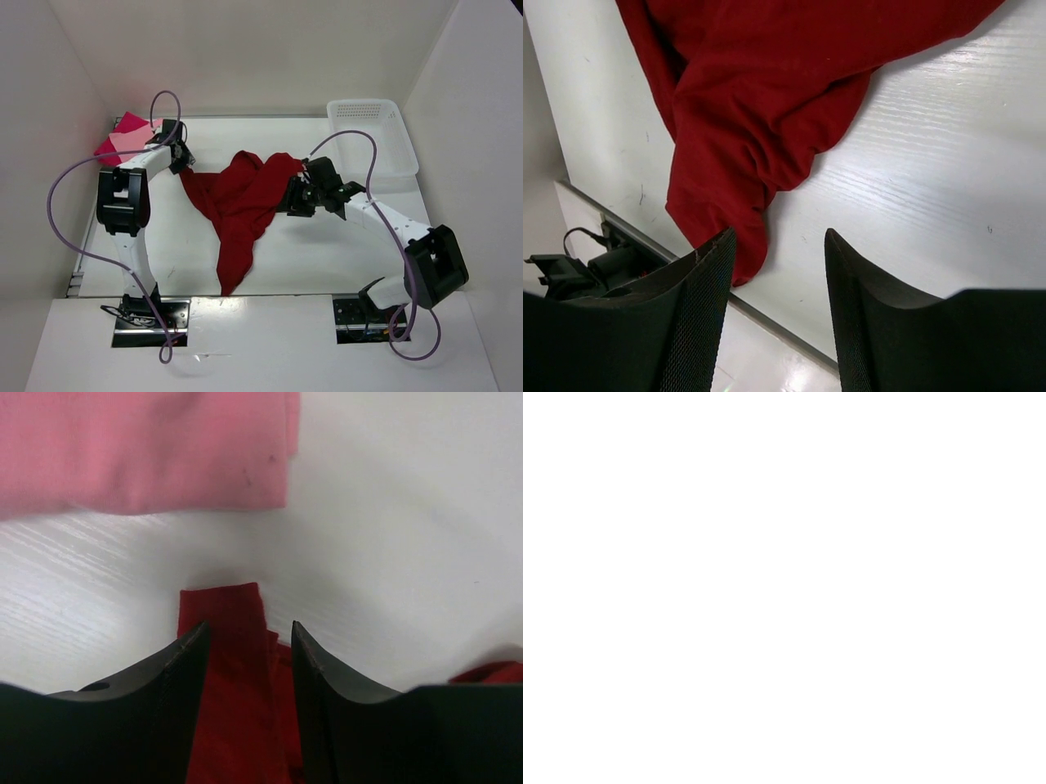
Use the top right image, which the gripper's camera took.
From where the camera sits, does the spot at 853,75 lie nearer than the dark red t-shirt at pixel 769,98? Write 1 for yes and 0 for no.

1

What depth would a depth sensor at the camera report for the spot at 868,334 in inches?

Approximately 2.5 inches.

Please determine whether the spot at 538,191 is closer to the camera than the spot at 706,362. Write 1 for yes and 0 for no.

0

Checking: how far is the spot at 887,35 from my camera right now in inches?

Approximately 6.5 inches.

